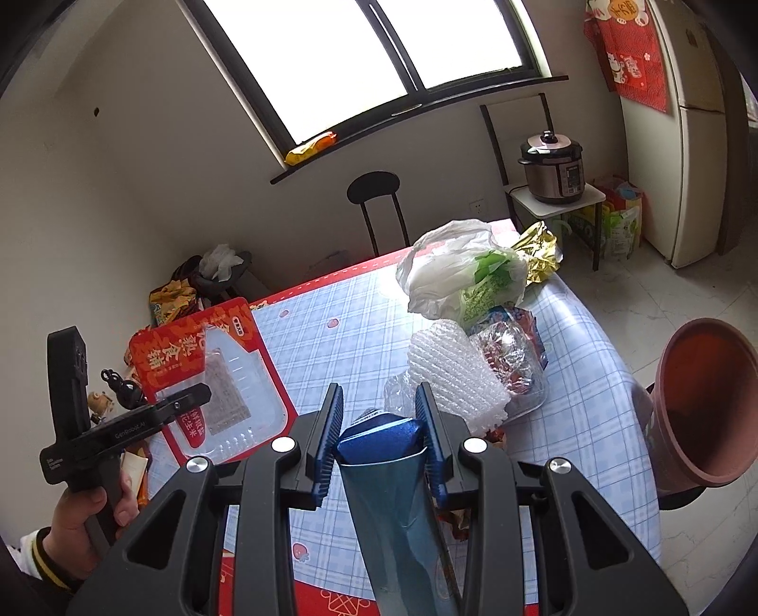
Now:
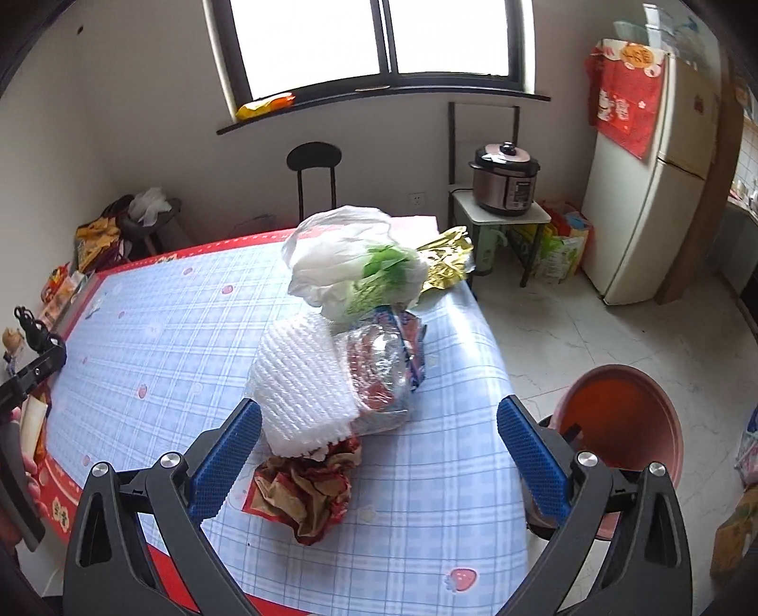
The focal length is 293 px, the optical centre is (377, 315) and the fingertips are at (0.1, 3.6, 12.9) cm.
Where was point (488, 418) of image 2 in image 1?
[607, 386]
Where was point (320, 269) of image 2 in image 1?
[436, 283]
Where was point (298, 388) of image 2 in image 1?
[457, 384]
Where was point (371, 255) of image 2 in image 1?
[478, 262]
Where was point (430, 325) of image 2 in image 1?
[539, 317]
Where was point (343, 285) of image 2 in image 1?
[456, 295]
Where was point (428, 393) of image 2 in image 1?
[550, 377]
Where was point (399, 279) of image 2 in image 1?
[504, 280]
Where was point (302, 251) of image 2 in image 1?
[417, 269]
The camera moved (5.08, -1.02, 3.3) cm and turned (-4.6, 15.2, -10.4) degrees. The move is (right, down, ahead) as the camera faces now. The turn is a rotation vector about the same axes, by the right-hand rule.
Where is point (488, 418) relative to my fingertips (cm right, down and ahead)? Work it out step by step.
Match in image 1: (607, 386)
Lens distortion: too large to triangulate
Depth ≈ 26.0 cm
Right of the camera ≈ 10.9 cm
Down from the camera ≈ 10.1 cm
From the fingertips = (right, down, depth) − fingertips = (10.9, 10.1, 26.0) − (0.1, 3.6, 12.9) = (10.8, 6.5, 13.1) cm
Between the fingers? no
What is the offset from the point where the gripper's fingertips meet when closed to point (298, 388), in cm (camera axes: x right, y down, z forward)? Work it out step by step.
Match in image 1: (457, 384)
Lens distortion: too large to triangulate
Depth ≈ 20.1 cm
Right of the camera ≈ -5.7 cm
Down from the camera ≈ 5.2 cm
From the fingertips = (right, down, depth) − fingertips = (-5.7, 5.2, 20.1) − (0.1, 3.6, 12.9) = (-5.8, 1.6, 7.2) cm
Between the fingers? no
